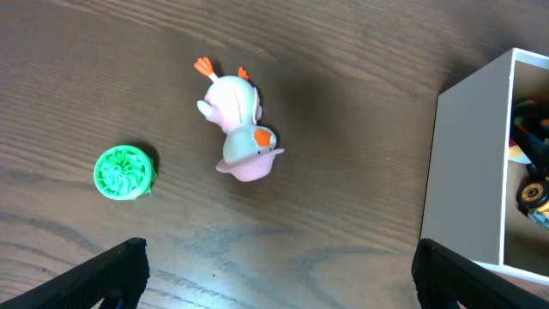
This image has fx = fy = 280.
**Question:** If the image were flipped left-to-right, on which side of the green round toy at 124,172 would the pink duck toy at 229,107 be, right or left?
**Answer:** left

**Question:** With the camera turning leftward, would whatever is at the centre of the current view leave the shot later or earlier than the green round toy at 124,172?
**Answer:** earlier

